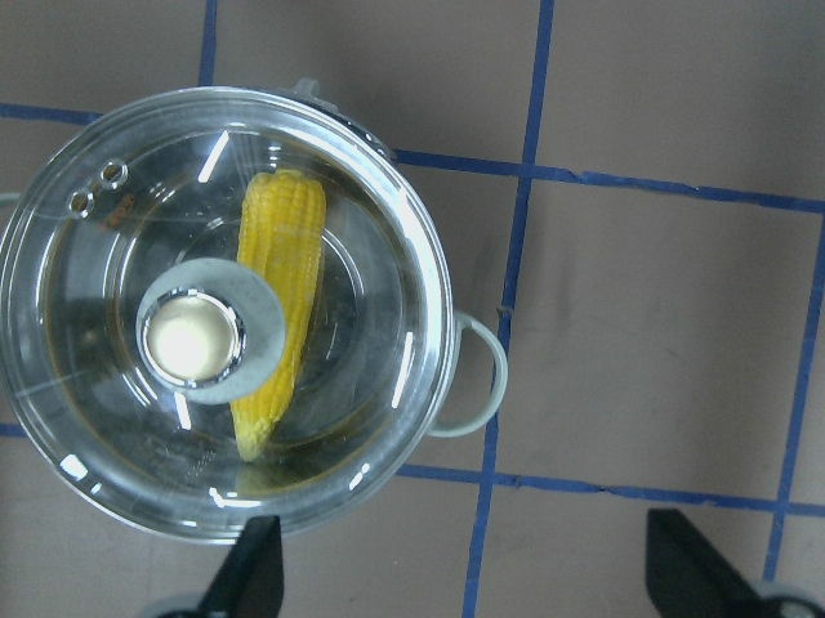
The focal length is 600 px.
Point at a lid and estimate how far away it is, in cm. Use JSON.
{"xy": [121, 269], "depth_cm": 37.0}
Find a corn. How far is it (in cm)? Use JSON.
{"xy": [285, 205], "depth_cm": 35.2}
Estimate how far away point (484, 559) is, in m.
0.466
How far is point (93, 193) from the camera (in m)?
0.328
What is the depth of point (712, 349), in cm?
46.2
